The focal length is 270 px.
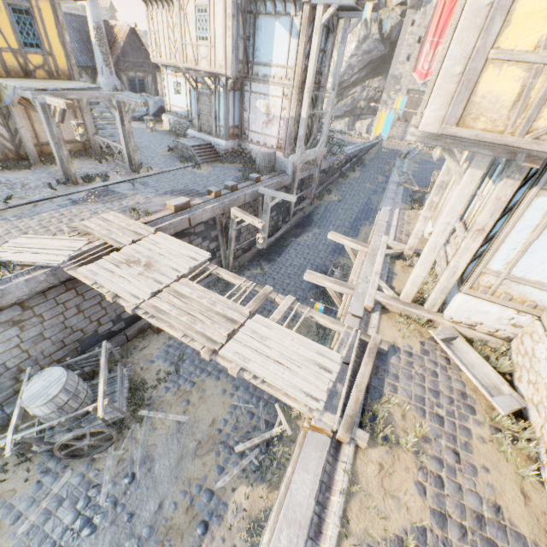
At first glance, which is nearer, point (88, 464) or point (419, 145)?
point (88, 464)

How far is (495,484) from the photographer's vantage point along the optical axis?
4082mm

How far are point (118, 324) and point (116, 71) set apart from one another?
79.5 ft

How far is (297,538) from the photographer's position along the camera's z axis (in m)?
3.27

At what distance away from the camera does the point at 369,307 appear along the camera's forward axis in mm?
6656

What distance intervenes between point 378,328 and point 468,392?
1999 mm

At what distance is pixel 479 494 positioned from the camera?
396 cm

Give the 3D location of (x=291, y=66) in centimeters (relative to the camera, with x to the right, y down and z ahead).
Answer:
(84, -943, 1245)

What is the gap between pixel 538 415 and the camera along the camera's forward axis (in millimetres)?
4703

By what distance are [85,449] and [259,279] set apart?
8.28 m

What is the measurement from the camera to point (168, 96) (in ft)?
62.0

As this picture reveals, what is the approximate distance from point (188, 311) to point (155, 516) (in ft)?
14.5

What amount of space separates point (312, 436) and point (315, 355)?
4.68ft

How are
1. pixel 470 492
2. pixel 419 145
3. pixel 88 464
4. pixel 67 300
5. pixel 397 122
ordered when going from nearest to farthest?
1. pixel 470 492
2. pixel 88 464
3. pixel 67 300
4. pixel 419 145
5. pixel 397 122

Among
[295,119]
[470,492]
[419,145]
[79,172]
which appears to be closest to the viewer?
[470,492]

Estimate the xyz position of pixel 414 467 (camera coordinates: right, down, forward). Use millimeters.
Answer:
(2146, 2936, 4148)

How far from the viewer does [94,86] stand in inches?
446

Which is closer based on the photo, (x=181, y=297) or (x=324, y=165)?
(x=181, y=297)

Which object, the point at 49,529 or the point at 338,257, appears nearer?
the point at 49,529

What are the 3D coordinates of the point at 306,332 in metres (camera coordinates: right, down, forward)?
(1.25, 2.25, 10.36)

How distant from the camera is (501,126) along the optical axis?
13.4 feet

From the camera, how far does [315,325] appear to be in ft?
35.1

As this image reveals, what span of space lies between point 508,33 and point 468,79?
22.6 inches
